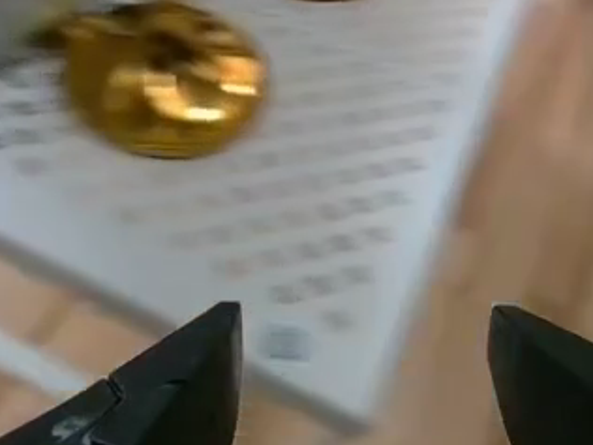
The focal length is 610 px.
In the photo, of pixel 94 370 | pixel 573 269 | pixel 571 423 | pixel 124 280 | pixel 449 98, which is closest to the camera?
pixel 571 423

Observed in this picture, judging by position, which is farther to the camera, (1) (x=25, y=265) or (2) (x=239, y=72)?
(2) (x=239, y=72)

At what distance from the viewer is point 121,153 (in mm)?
186

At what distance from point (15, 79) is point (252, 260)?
9.6 cm

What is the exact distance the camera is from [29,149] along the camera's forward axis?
181 mm

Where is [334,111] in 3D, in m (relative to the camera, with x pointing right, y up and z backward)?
(0.014, 0.038, -0.212)

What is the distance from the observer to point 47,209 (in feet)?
0.561

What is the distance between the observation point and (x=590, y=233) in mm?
419

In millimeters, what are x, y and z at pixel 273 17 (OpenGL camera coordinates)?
(-9, 78, -234)

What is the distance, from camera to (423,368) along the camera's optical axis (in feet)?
1.111

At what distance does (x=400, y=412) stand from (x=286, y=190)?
7.20 inches

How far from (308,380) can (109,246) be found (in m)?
0.065

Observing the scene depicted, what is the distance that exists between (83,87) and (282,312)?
0.094 m

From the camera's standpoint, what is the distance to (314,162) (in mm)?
198

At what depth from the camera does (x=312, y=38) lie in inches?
9.09

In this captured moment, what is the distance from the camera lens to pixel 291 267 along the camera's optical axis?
175 mm

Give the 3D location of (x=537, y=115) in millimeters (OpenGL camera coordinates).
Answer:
(191, 85, -476)

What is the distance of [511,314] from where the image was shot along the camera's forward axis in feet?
0.323

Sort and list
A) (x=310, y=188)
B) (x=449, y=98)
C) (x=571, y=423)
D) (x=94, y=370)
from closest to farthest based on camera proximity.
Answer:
(x=571, y=423)
(x=310, y=188)
(x=449, y=98)
(x=94, y=370)

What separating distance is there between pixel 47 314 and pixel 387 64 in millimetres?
213

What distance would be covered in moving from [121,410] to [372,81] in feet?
0.588

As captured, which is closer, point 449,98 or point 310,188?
point 310,188

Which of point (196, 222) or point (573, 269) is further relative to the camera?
point (573, 269)
